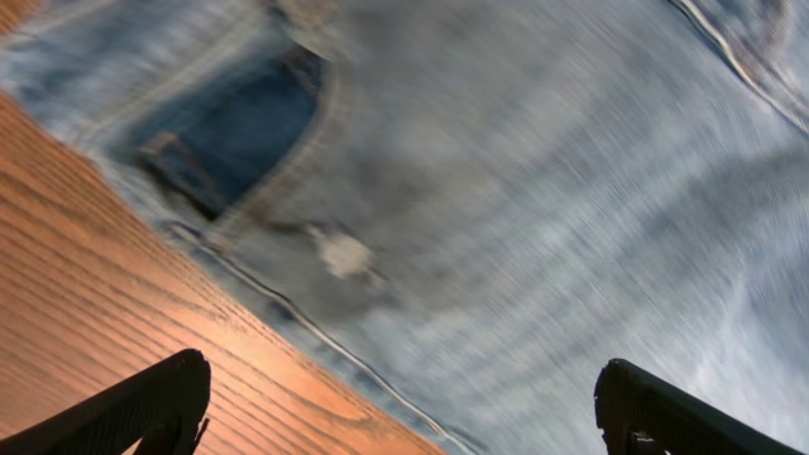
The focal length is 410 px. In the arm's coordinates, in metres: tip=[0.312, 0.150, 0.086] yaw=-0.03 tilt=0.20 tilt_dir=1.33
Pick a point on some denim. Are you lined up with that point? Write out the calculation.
Denim: at (521, 215)
Spot straight below the gripper: (394, 250)
Gap right in the picture ≈ 0.057 m
Gap up in the picture ≈ 0.017 m
Picture right, in the arm's axes = (cos(yaw), sin(yaw)) = (cos(-0.03), sin(-0.03)) = (1.000, -0.030)
Picture up, in the arm's axes = (-sin(yaw), cos(yaw)) = (0.030, 1.000)
Move = gap right · picture right + gap up · picture up = 0.057 · (1.000, -0.030) + 0.017 · (0.030, 1.000) = (0.058, 0.015) m
New position = tip + move = (0.312, 0.150) + (0.058, 0.015) = (0.370, 0.165) m
Length of the move = √(0.058² + 0.015²) = 0.060 m
Lined up (within 0.02 m)? 0.060 ≥ 0.02, so no
